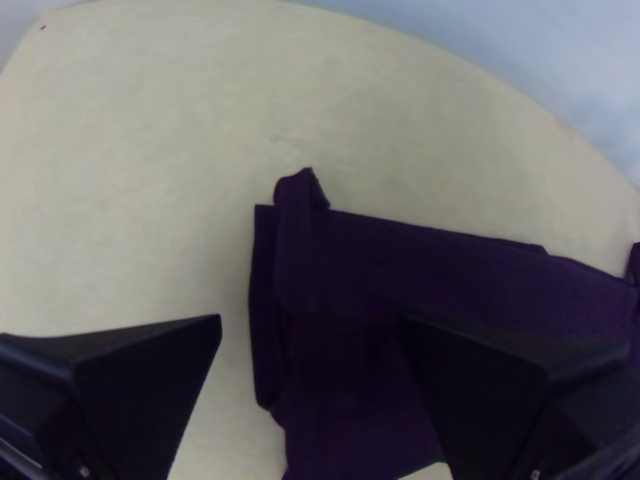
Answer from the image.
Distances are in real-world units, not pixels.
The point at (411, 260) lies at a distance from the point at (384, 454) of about 11.1 cm.
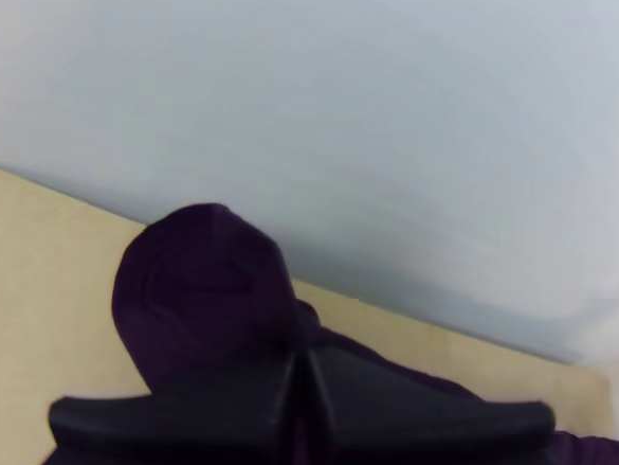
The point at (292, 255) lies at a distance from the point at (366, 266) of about 7.9 cm.
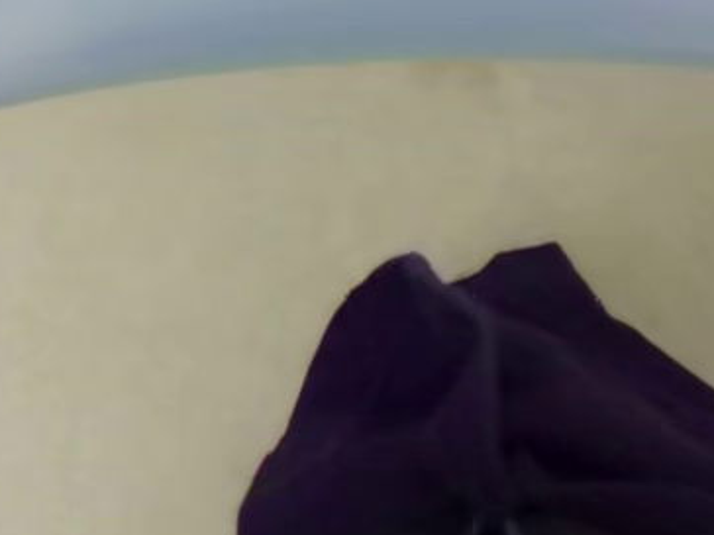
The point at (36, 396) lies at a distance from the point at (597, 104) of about 30.7 cm.
